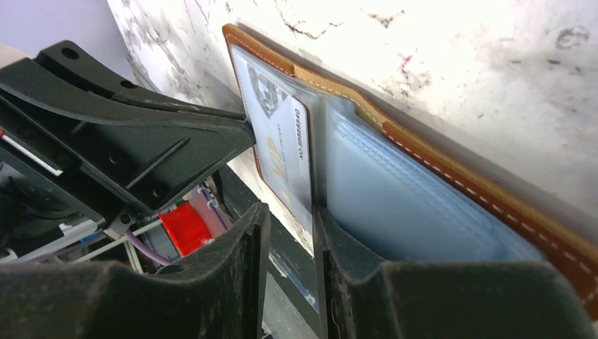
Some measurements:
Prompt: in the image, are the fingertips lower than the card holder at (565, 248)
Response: No.

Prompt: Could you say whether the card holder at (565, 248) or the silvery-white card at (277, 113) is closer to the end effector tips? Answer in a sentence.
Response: That would be the silvery-white card.

